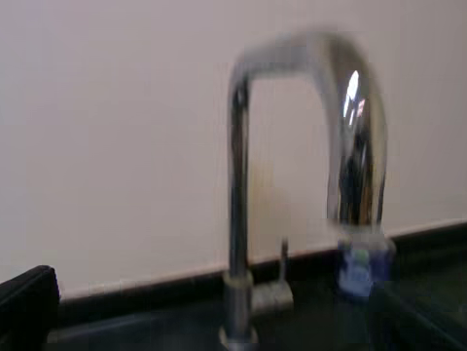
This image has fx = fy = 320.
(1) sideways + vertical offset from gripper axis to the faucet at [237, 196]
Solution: 2.6 centimeters right; 12.2 centimeters down.
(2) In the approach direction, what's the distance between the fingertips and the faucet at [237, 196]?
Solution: 25.5 centimeters.
